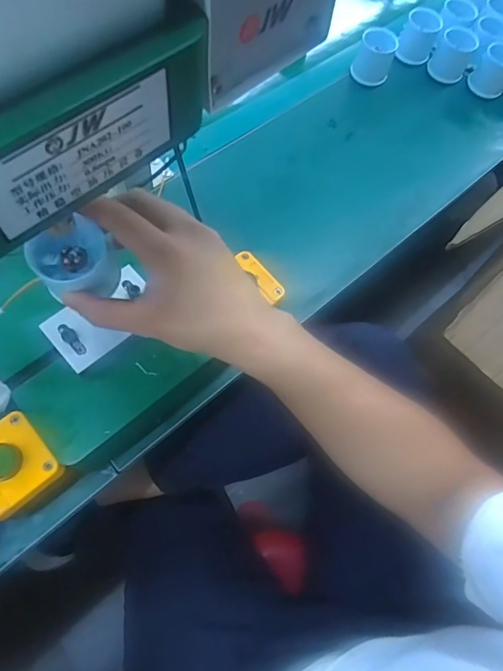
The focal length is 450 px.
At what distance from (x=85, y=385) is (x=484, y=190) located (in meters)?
0.843

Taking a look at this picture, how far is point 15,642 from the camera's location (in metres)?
1.001

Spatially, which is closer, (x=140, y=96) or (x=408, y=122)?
(x=140, y=96)

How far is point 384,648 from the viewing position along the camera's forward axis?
0.415 metres

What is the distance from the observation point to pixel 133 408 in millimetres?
397

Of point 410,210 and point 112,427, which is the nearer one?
point 112,427

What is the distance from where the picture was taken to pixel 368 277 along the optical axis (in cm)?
113.2

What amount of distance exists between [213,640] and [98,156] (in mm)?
525

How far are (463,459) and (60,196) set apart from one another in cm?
36.6

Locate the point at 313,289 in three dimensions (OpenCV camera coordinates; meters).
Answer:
(0.075, -0.055, 0.537)

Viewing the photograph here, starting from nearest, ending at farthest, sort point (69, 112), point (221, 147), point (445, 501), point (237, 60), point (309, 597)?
point (69, 112), point (237, 60), point (445, 501), point (309, 597), point (221, 147)

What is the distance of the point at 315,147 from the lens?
0.607m

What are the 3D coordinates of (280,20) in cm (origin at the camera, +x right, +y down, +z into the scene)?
(1.3, -14.3, 20.4)

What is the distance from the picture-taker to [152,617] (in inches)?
20.62

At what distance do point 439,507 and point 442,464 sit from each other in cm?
4.2

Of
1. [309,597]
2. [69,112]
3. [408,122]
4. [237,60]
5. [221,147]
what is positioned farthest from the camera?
[408,122]

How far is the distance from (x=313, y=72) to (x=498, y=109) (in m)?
0.287

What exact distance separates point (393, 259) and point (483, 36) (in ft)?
1.581

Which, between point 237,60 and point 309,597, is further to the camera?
point 309,597

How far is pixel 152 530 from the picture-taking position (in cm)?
56.0

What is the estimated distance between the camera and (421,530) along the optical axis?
15.56 inches

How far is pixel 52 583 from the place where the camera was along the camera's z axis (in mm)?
1068

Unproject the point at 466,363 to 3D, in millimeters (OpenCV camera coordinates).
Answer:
(245, 32, 515)
